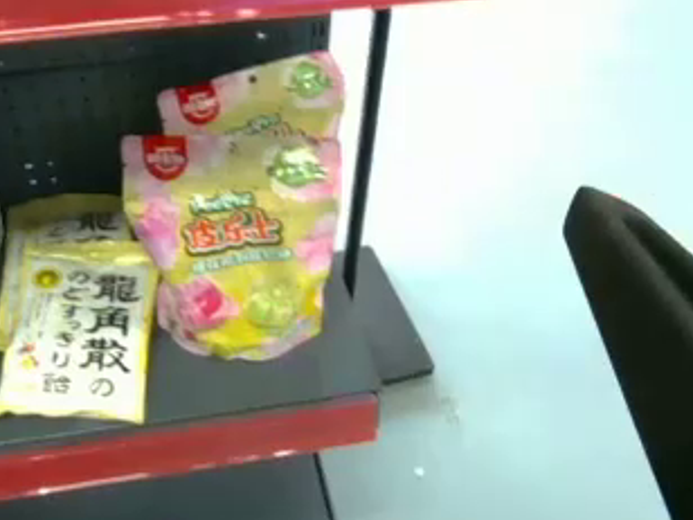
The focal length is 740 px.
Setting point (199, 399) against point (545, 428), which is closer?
point (199, 399)

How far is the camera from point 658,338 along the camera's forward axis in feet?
0.347

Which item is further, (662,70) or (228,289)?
(662,70)

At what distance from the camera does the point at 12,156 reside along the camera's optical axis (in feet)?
2.358

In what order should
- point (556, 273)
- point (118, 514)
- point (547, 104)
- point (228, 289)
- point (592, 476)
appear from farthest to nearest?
point (547, 104) → point (556, 273) → point (592, 476) → point (118, 514) → point (228, 289)

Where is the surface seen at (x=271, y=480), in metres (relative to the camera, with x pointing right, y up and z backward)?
(-0.104, -0.301, -1.017)

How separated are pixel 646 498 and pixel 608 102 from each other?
3.118ft

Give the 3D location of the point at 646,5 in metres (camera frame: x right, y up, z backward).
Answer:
(0.776, 0.671, -2.085)

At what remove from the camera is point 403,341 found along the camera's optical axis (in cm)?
129.9

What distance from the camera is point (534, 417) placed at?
4.168 ft

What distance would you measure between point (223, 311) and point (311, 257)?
0.292 ft

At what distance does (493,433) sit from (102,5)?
3.486 feet

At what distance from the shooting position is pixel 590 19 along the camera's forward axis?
2012 mm

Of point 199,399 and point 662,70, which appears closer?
point 199,399

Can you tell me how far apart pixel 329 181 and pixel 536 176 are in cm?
113.6

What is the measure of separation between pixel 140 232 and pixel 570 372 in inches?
37.21

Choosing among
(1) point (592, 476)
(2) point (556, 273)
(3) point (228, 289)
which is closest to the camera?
(3) point (228, 289)

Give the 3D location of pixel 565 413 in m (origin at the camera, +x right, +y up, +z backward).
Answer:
(0.348, -0.248, -1.286)

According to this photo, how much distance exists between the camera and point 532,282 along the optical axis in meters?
1.454

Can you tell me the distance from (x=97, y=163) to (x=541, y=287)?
93.6 cm

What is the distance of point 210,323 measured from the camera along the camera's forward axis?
63.1cm

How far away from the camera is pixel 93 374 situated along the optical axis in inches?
24.08

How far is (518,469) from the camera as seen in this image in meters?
1.207
